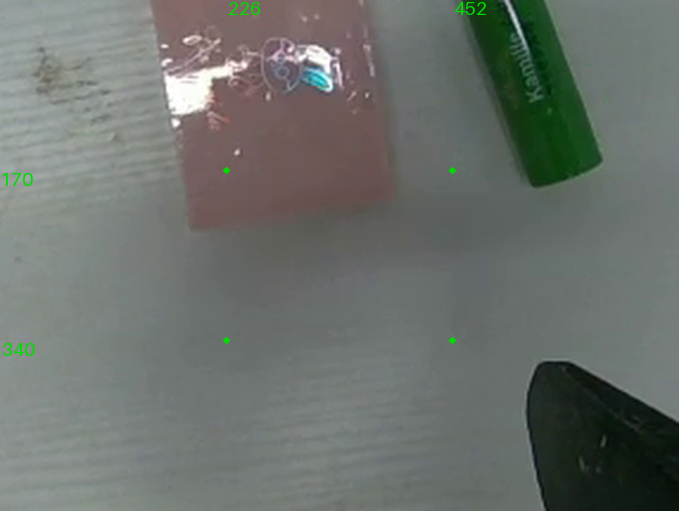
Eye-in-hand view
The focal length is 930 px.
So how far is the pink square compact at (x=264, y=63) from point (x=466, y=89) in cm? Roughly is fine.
about 5 cm
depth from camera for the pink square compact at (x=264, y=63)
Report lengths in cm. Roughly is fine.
about 23 cm
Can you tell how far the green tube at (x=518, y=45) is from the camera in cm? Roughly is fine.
about 22 cm
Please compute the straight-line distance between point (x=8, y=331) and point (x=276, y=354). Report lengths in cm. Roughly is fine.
about 7 cm
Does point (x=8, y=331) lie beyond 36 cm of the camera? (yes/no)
no
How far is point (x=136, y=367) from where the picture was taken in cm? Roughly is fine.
about 24 cm
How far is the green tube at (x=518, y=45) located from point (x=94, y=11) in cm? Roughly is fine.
about 10 cm
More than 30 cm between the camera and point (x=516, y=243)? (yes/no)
no
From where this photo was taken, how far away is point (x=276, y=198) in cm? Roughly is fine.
about 23 cm
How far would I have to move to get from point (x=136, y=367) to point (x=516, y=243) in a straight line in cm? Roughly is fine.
about 11 cm
